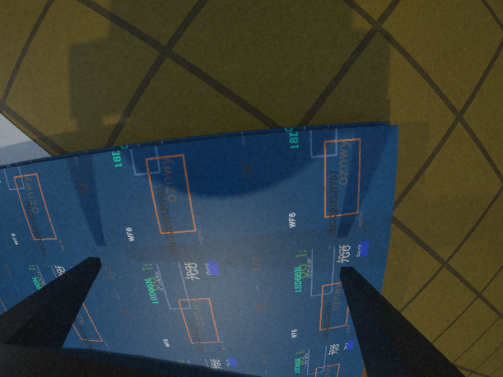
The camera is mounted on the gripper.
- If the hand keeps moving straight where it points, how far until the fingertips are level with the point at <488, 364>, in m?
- 0.03 meters.
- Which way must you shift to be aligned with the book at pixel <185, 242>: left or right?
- Left.
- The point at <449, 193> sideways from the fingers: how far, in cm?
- Right: 10 centimeters.
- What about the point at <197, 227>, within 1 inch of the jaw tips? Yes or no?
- Yes.
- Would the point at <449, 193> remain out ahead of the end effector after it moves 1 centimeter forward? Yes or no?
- Yes.
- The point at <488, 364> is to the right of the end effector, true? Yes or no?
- Yes.
